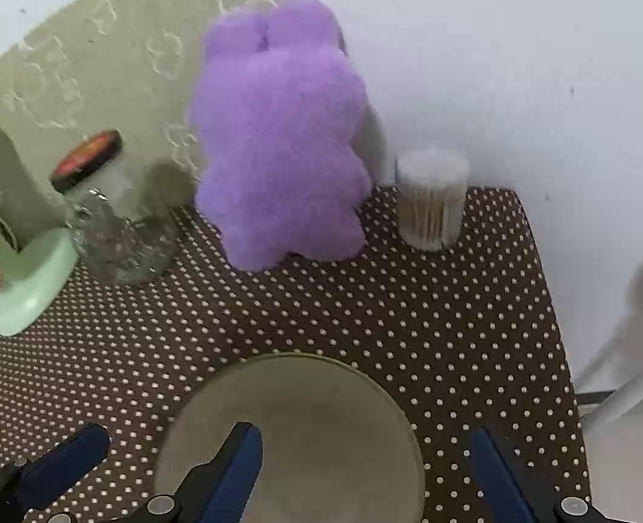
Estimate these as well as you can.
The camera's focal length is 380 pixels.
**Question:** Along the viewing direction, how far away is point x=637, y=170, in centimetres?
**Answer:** 31.2 cm.

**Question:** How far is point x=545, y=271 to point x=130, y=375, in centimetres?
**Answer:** 50.7 cm.

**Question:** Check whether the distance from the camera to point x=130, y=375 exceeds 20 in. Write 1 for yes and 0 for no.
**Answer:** 0

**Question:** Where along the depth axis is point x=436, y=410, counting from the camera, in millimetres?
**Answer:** 216 mm.

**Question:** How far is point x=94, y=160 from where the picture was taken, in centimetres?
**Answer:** 25.6 cm.

